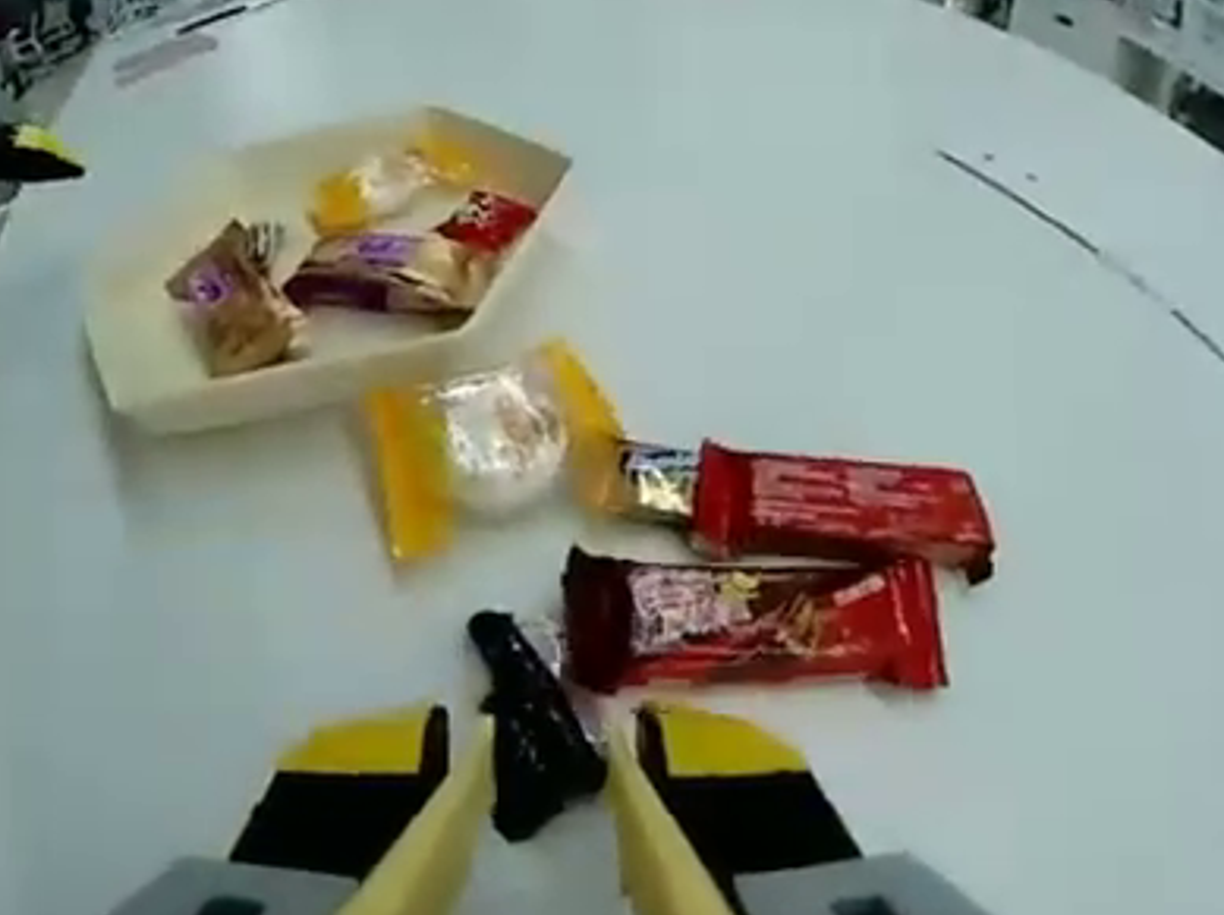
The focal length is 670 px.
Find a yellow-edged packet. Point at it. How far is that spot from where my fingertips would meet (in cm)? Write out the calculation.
Where the fingertips would meet: pixel (604, 692), depth ≈ 12.8 cm
Yellow-edged packet: pixel (479, 444), depth ≈ 17.4 cm
Forward = object depth − fingertip depth = 17.4 − 12.8 = 4.6 cm
Right of the fingertips ≈ -2.9 cm
Down from the fingertips ≈ -4.9 cm
Straight-line distance = √(forward² + right² + down²) = √(4.6² + (-2.9)² + (-4.9)²) = 7.3 cm
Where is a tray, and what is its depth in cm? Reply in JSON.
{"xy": [124, 293], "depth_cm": 25.1}
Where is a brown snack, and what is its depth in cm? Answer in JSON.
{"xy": [376, 271], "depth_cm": 22.8}
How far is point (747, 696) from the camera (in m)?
0.143
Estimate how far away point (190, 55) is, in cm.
68.1
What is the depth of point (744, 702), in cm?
14.2
